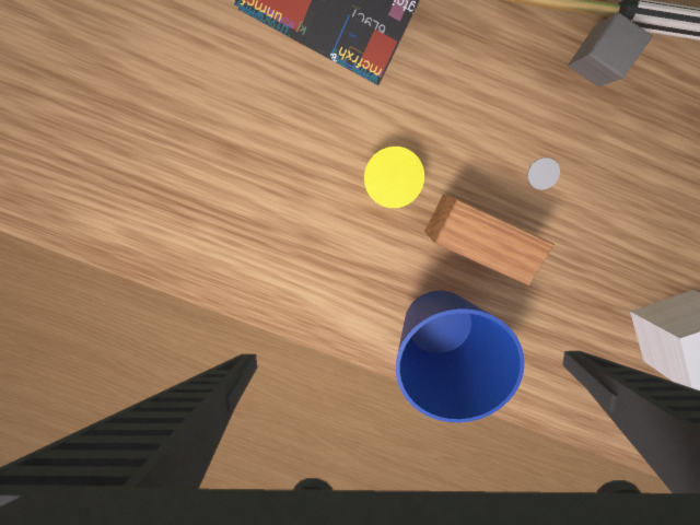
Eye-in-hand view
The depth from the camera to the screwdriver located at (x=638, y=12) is 0.252 meters.
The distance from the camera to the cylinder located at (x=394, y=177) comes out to 0.285 meters.
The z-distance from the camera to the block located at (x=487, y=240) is 0.259 meters.
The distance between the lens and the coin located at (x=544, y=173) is 0.295 meters.
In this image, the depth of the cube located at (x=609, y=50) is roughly 0.247 meters.
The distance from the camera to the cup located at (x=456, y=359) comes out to 0.325 meters.
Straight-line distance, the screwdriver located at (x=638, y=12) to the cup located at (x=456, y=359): 0.293 meters.
